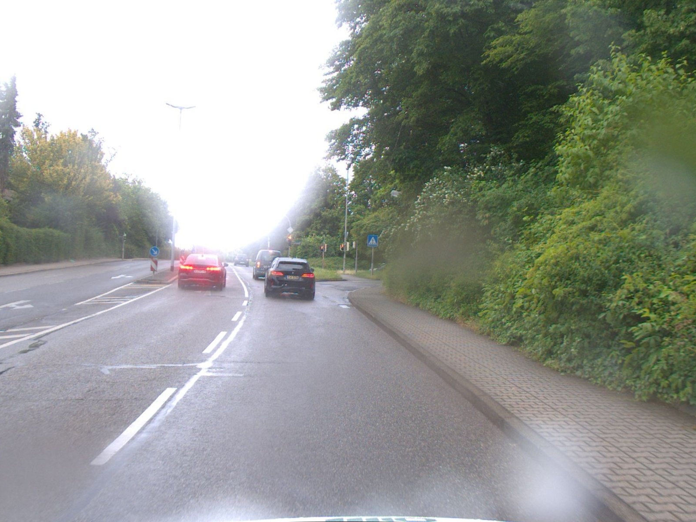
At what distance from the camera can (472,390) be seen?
786 cm

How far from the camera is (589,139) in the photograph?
11.8 metres

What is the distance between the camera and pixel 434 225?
68.9 ft

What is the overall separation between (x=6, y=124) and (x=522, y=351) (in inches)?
2319

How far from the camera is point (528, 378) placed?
8541 millimetres

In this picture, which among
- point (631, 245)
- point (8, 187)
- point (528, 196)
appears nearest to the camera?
point (631, 245)

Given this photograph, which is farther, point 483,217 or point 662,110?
point 483,217

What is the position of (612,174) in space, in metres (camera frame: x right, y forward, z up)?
(4.25, 11.28, 1.33)

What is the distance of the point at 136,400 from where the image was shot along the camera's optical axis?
7.58 metres

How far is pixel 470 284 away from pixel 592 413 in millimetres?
9609

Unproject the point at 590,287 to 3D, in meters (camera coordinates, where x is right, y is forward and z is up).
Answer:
(3.02, 8.78, -0.32)

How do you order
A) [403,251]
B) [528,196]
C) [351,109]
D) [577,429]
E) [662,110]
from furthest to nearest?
[403,251] → [351,109] → [528,196] → [662,110] → [577,429]

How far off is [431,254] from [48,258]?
3463cm

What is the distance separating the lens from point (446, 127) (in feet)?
90.5

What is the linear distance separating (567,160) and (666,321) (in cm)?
528

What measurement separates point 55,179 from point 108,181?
21.8 feet

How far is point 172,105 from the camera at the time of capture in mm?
45623

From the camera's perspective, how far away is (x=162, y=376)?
8992 millimetres

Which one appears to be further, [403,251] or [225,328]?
[403,251]

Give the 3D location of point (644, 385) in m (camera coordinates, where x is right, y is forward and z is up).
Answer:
(3.18, 7.56, -1.27)

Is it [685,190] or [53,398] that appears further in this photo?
[685,190]

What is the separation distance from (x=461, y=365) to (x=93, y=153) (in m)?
58.0

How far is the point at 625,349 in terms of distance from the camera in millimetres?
8296
